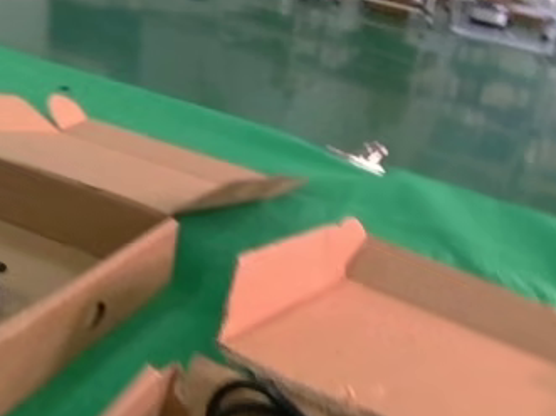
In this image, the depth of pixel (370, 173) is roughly 70.9 centimetres.
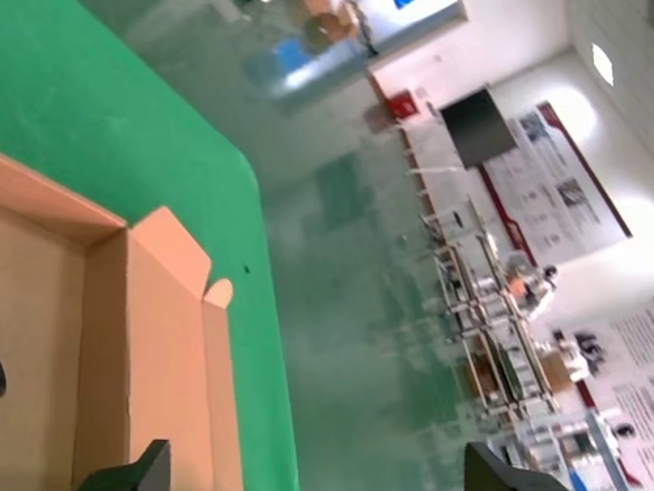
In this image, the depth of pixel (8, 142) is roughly 45.2 centimetres.
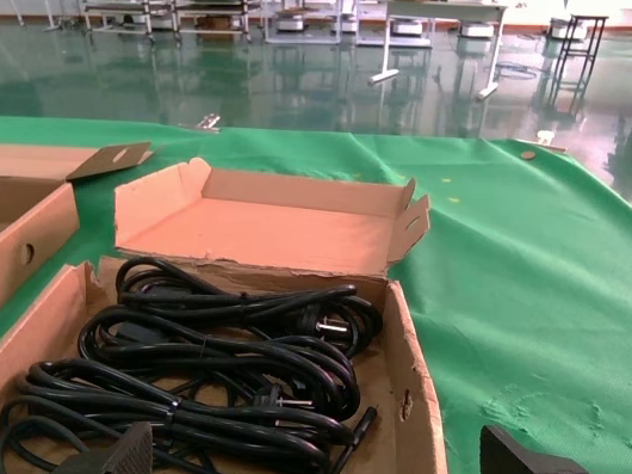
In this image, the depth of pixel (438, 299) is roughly 39.1 centimetres.
